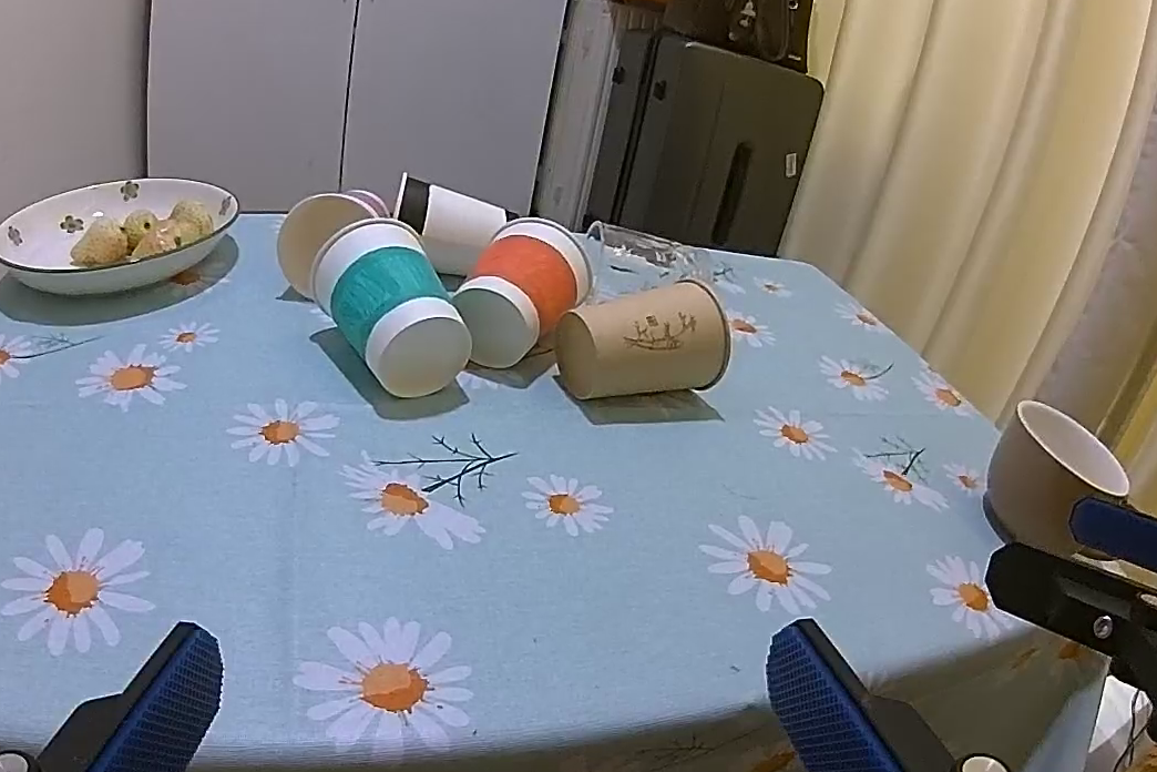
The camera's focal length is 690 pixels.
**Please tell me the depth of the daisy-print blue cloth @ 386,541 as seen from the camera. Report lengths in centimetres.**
Roughly 28.4 cm from the viewpoint.

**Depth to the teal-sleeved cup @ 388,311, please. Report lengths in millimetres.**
Somewhere near 346 mm.

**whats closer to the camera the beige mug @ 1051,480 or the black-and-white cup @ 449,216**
The beige mug is closer.

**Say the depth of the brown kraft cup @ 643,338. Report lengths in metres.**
I'd estimate 0.371 m.

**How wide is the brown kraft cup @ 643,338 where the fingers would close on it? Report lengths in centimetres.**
Approximately 5.9 cm.

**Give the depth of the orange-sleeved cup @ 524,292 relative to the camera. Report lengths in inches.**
15.3 in, roughly.

